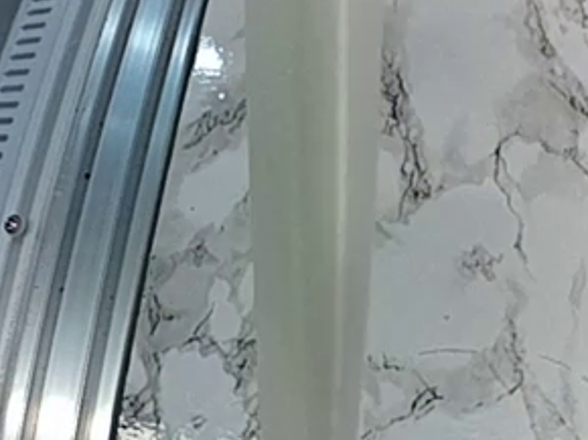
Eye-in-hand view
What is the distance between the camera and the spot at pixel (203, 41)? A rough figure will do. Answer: 35 centimetres.
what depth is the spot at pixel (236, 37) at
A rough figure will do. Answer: 35 centimetres.
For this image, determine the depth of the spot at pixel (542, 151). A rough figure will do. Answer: 29 centimetres.
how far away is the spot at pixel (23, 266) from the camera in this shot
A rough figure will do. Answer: 33 centimetres.
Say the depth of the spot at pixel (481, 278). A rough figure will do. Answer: 28 centimetres.
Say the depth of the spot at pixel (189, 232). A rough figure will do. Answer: 31 centimetres.
